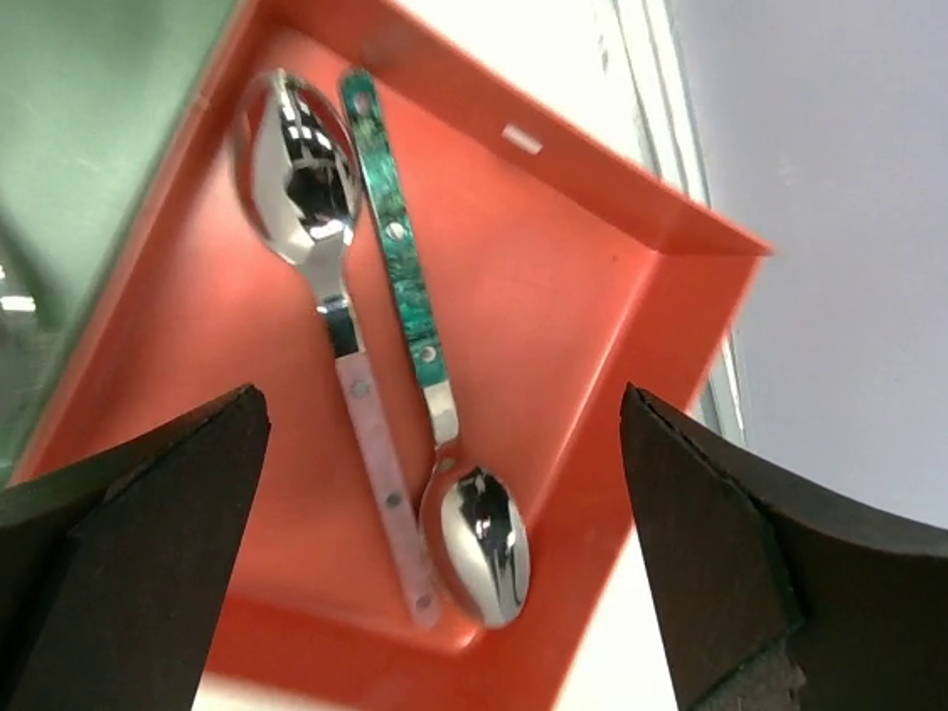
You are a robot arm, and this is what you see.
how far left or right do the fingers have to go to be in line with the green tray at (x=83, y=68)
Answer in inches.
4.6 inches left
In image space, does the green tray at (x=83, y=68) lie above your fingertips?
yes
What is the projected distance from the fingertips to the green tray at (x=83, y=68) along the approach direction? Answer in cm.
11.2 centimetres
